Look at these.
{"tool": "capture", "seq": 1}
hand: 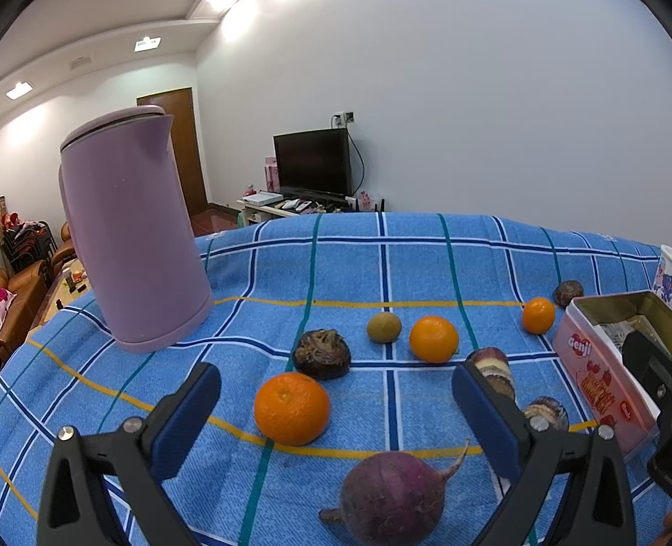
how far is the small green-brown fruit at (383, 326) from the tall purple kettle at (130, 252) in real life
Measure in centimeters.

23.4 centimetres

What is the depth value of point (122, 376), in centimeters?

19.3 centimetres

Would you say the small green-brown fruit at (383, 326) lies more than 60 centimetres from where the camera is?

No

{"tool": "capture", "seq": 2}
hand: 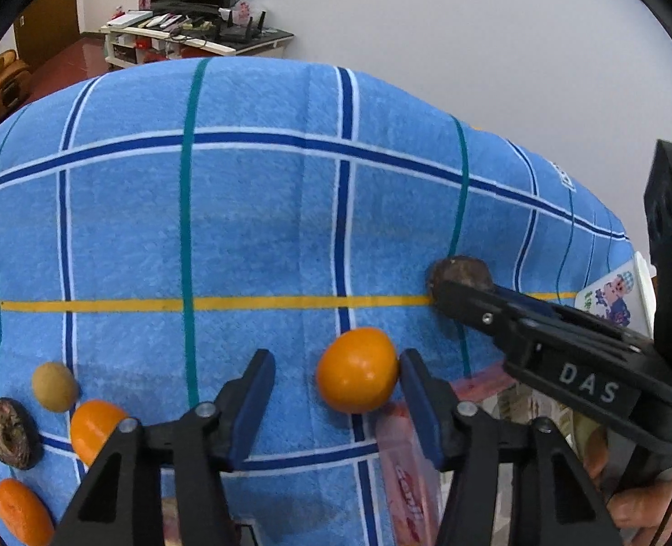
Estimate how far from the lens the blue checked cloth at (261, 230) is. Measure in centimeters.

13.0 centimetres

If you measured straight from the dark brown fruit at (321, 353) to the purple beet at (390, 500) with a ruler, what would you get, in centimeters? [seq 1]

12.2 centimetres

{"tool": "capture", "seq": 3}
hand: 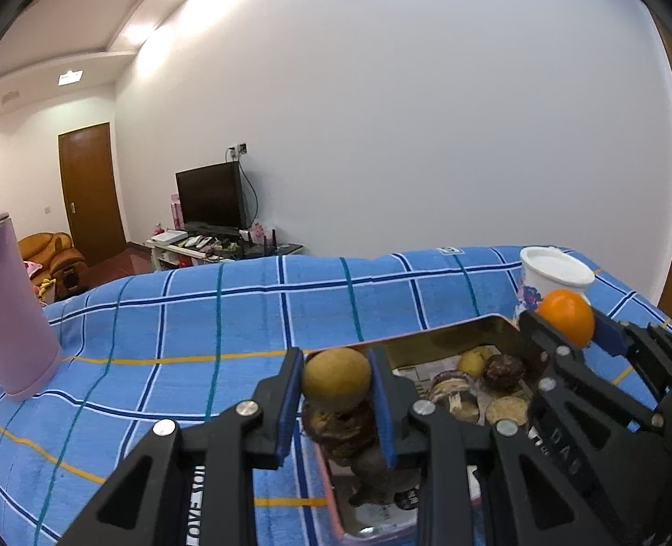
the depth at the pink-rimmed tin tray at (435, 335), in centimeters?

23.6 centimetres

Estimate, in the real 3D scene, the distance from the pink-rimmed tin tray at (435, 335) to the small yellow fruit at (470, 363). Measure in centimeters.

4.4 centimetres

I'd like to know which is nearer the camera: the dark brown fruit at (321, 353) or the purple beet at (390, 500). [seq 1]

The purple beet

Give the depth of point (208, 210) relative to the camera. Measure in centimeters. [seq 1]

405.4 centimetres

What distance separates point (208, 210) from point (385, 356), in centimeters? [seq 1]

449.8 centimetres

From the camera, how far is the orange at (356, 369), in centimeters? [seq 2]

10.7 centimetres

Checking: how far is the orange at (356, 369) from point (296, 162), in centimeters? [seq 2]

9.8 centimetres

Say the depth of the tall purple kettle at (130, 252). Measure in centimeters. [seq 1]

19.8 centimetres

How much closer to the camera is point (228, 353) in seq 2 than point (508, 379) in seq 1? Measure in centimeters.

2.3 centimetres

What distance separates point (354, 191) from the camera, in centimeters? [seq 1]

181.8 centimetres

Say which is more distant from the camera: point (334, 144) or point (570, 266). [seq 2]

Point (570, 266)

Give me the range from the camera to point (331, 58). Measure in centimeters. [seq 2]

96.9 centimetres

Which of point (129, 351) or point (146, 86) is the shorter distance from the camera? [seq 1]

Point (129, 351)

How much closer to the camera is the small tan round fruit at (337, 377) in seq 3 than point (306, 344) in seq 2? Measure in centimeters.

3.3 centimetres

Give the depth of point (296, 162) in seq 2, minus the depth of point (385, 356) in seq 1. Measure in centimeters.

-9.3 centimetres

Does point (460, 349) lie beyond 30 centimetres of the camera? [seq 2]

No

